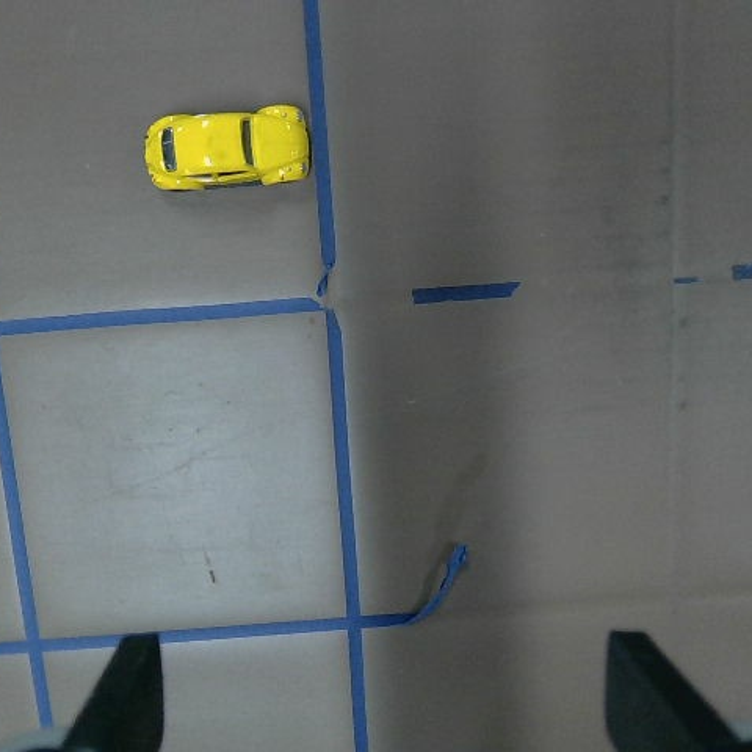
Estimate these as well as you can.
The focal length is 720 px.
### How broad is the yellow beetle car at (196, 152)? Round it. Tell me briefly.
The real-world width of the yellow beetle car at (196, 152) is close to 4 cm.

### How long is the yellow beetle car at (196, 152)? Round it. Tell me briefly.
End to end, the yellow beetle car at (196, 152) spans about 11 cm.

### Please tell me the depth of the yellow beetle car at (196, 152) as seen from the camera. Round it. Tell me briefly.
The estimated depth of the yellow beetle car at (196, 152) from the camera is 45 cm.

